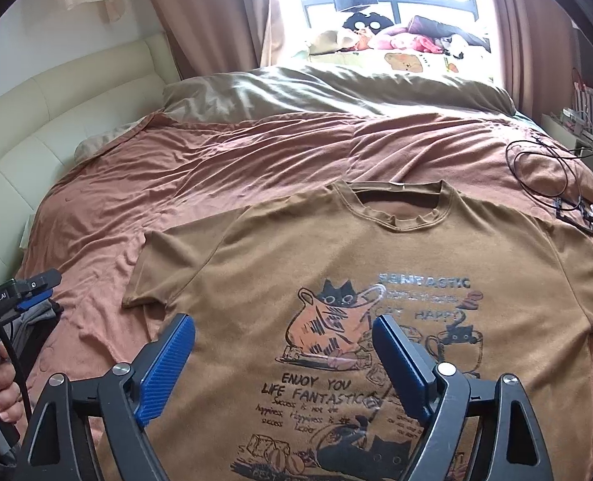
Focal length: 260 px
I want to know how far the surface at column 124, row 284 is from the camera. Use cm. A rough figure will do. Around 34 centimeters
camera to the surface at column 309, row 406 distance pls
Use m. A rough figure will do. Around 0.18 meters
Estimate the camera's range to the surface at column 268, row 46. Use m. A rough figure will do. Around 1.01 meters
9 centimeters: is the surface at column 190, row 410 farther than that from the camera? Yes
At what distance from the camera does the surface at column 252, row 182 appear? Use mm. Around 464 millimeters
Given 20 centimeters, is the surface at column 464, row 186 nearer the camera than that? No
